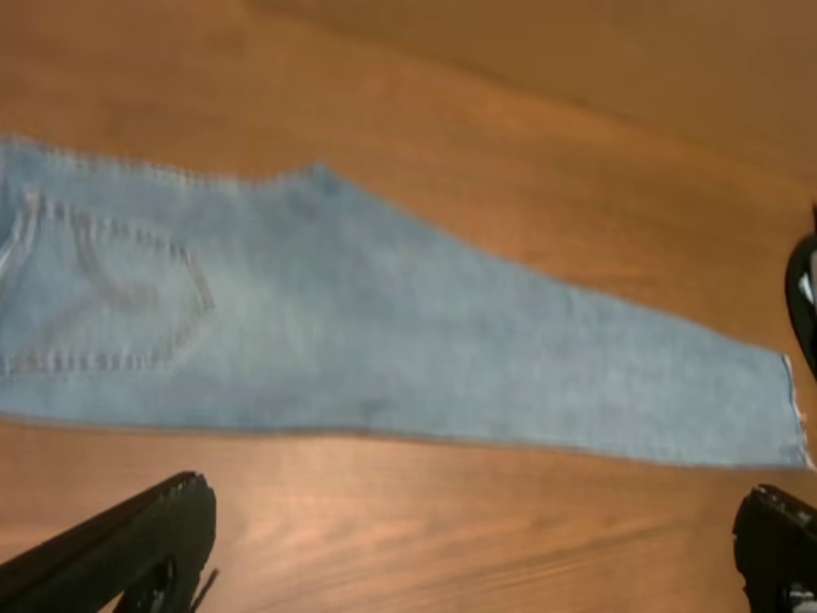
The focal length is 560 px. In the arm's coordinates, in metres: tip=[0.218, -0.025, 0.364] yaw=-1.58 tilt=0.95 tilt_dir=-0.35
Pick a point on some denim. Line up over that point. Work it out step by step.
Denim: pixel (164, 298)
Where the gripper would land: (260, 538)
Gap right in the image ≈ -0.102 m
Gap up in the image ≈ 0.178 m
Image right, in the arm's axes = (cos(yaw), sin(yaw)) = (cos(-1.58), sin(-1.58)) = (-0.009, -1.000)
Image up, in the arm's axes = (-sin(yaw), cos(yaw)) = (1.000, -0.009)
Move = gap right · image right + gap up · image up = -0.102 · (-0.009, -1.000) + 0.178 · (1.000, -0.009) = (0.179, 0.100) m
New position = tip + move = (0.218, -0.025) + (0.179, 0.100) = (0.397, 0.075) m
Distance to move = √(0.179² + 0.100²) = 0.205 m
Lined up already (within 0.02 m)? 0.205 ≥ 0.02, so no
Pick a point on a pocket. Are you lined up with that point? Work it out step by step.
Pocket: pixel (92, 303)
Where the gripper would land: (260, 538)
Gap right in the image ≈ -0.149 m
Gap up in the image ≈ 0.165 m
Image right, in the arm's axes = (cos(yaw), sin(yaw)) = (cos(-1.58), sin(-1.58)) = (-0.009, -1.000)
Image up, in the arm's axes = (-sin(yaw), cos(yaw)) = (1.000, -0.009)
Move = gap right · image right + gap up · image up = -0.149 · (-0.009, -1.000) + 0.165 · (1.000, -0.009) = (0.166, 0.148) m
New position = tip + move = (0.218, -0.025) + (0.166, 0.148) = (0.384, 0.123) m
Distance to move = √(0.166² + 0.148²) = 0.222 m
Lined up (within 0.02 m)? 0.222 ≥ 0.02, so no
